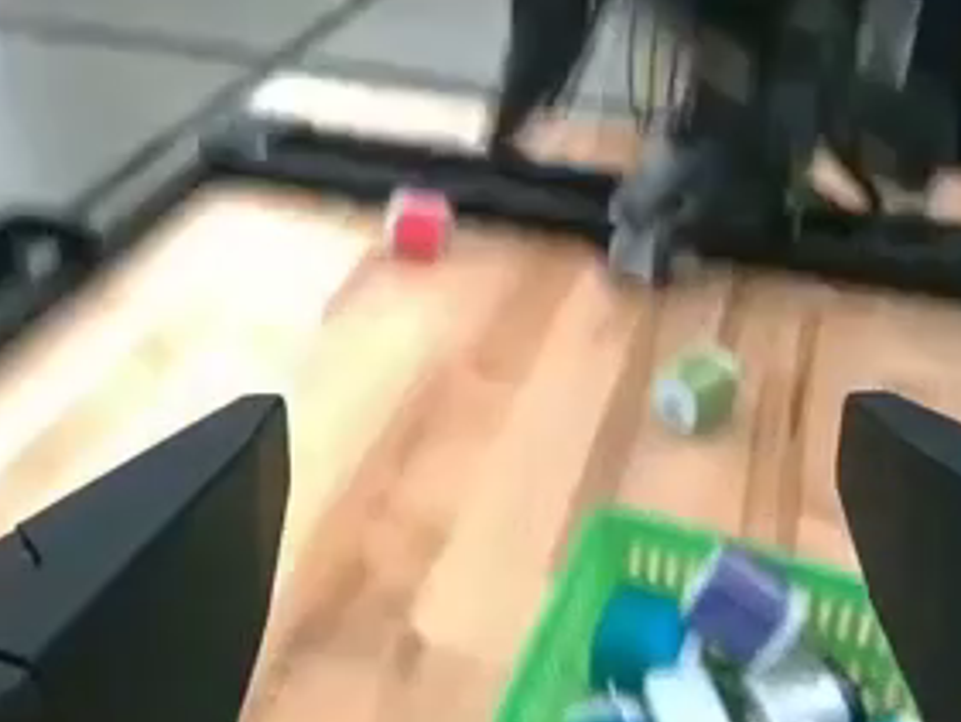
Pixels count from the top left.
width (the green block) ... 4.2 centimetres
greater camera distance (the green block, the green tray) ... the green block
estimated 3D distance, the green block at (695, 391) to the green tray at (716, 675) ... 17.4 centimetres
